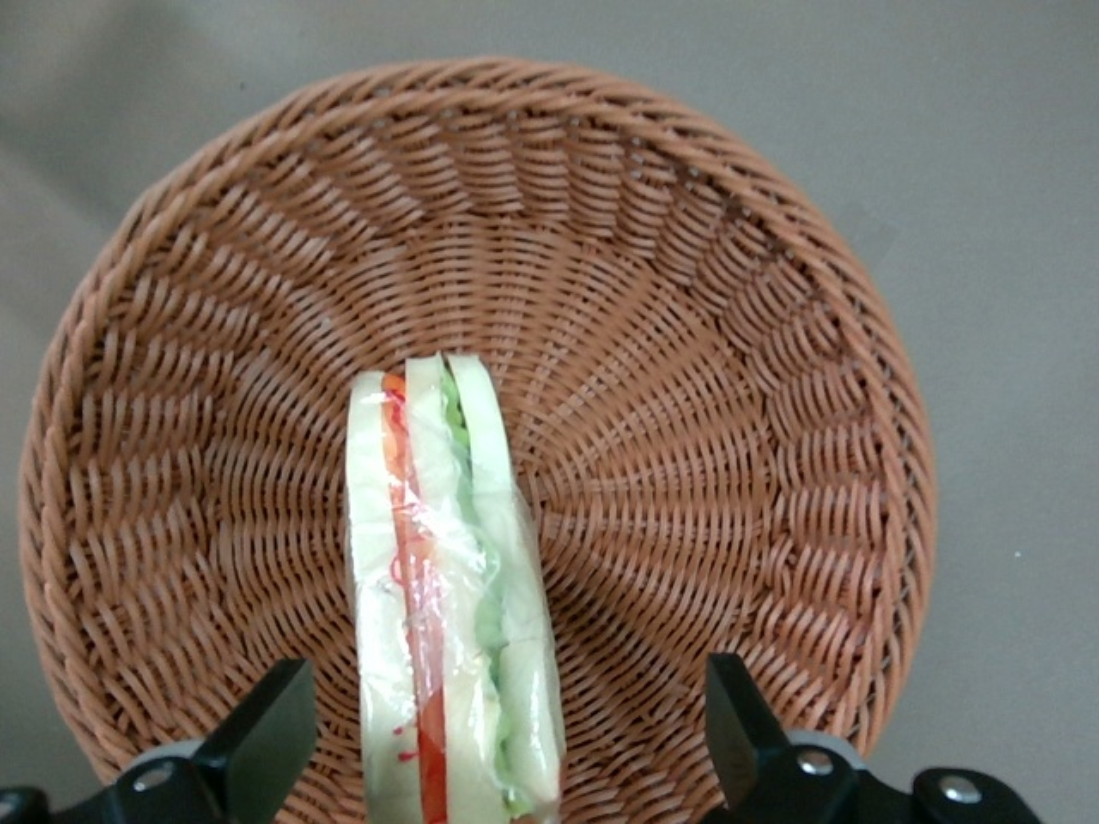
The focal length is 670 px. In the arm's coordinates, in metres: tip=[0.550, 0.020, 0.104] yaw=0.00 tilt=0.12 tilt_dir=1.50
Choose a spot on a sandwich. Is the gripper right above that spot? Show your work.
Sandwich: at (450, 601)
Spot straight below the gripper: (506, 628)
Offset right in the image ≈ -0.014 m
Offset up in the image ≈ 0.005 m
Image right, in the arm's axes = (cos(yaw), sin(yaw)) = (cos(0.00), sin(0.00)) = (1.000, 0.000)
Image up, in the arm's axes = (-sin(yaw), cos(yaw)) = (0.000, 1.000)
Move = offset right * image right + offset up * image up = -0.014 * (1.000, 0.000) + 0.005 * (0.000, 1.000) = (-0.014, 0.005) m
Target = tip + move = (0.550, 0.020) + (-0.014, 0.005) = (0.536, 0.025) m
Length of the move = sqrt((-0.014)^2 + 0.005^2) = 0.015 m
Lined up (within 0.02 m)? 0.015 < 0.02, so yes
